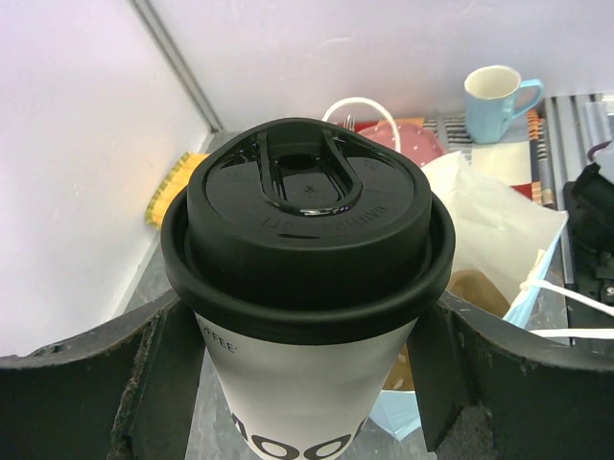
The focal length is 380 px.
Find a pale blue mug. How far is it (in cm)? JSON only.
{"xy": [493, 86], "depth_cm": 62.8}
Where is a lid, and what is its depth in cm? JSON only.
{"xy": [303, 218], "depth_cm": 9.4}
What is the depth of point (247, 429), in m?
0.14
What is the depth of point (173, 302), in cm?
10.7
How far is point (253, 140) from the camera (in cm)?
12.6
